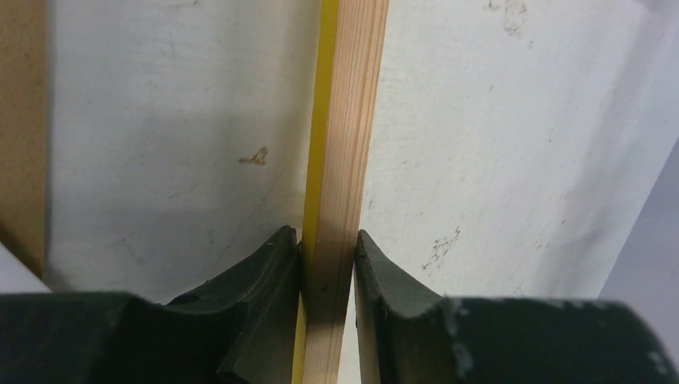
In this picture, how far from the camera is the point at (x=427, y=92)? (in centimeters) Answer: 16.8 centimeters.
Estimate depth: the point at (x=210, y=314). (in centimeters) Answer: 4.7 centimeters.
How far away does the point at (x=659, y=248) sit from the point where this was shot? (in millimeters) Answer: 571 millimeters.
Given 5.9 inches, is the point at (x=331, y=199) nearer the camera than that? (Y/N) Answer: Y.
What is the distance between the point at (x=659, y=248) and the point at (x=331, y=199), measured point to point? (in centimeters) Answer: 71.3 centimeters.
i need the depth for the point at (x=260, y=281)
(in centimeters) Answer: 8.6 centimeters.
